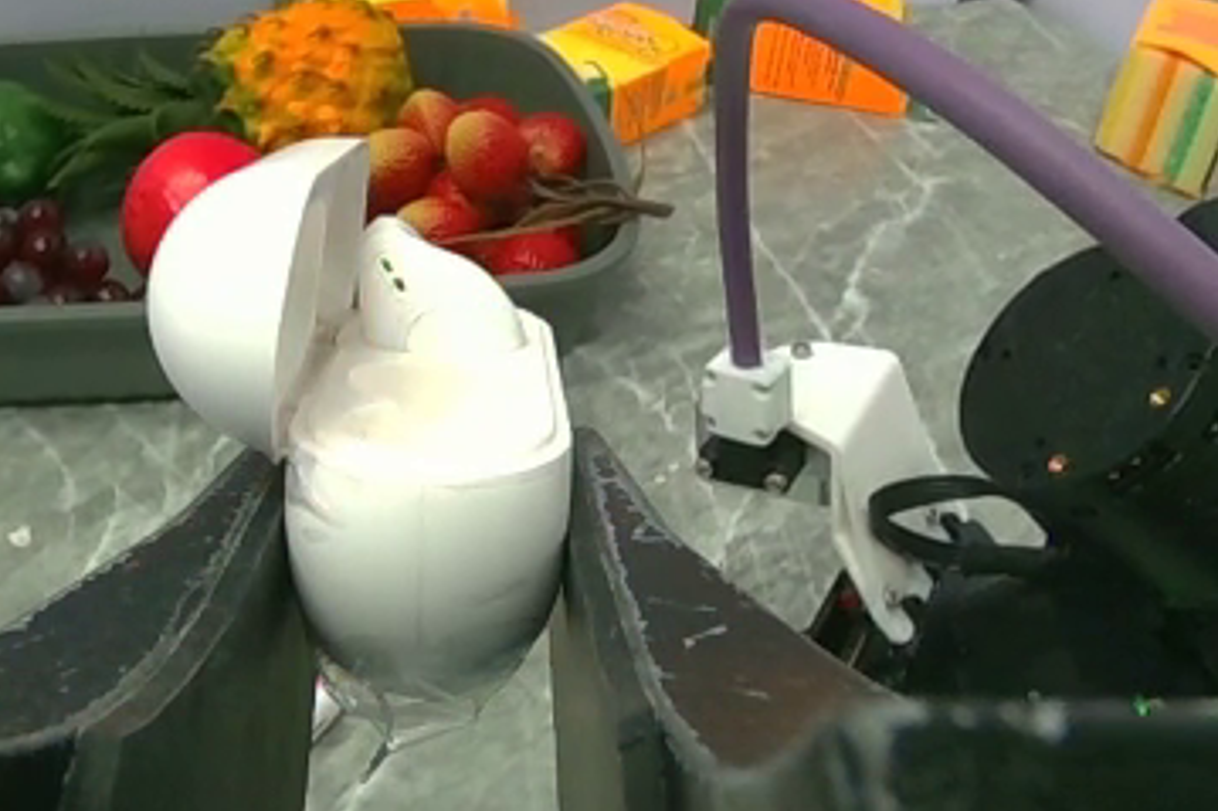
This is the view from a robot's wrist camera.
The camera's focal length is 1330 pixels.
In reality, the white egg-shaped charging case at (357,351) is 1.9 inches wide.
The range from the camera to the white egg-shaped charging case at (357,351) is 5.1 inches.
